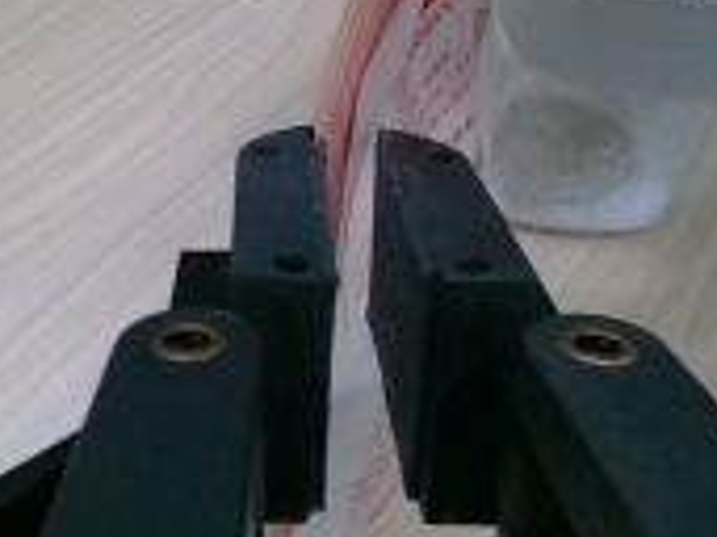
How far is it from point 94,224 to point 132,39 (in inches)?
3.94

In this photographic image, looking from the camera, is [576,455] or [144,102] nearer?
[576,455]

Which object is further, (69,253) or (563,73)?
(69,253)

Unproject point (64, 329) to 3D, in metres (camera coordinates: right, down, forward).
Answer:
(-0.092, 0.019, 0.278)

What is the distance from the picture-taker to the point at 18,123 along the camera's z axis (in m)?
0.330

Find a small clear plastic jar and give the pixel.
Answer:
(631, 39)

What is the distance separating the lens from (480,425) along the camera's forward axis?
0.087 metres

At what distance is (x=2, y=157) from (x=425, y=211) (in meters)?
0.264

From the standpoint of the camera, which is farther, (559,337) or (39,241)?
(39,241)

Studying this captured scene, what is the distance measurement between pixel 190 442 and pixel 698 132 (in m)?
0.264

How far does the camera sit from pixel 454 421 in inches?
3.43

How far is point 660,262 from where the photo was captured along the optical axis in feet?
1.063

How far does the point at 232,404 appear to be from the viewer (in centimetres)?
6.8

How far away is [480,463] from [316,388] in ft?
0.058

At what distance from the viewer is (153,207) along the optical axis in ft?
1.023

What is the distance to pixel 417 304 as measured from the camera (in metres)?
0.086

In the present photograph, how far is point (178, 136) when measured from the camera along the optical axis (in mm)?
335

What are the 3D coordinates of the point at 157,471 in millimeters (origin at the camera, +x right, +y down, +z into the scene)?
(-14, 14, 61)
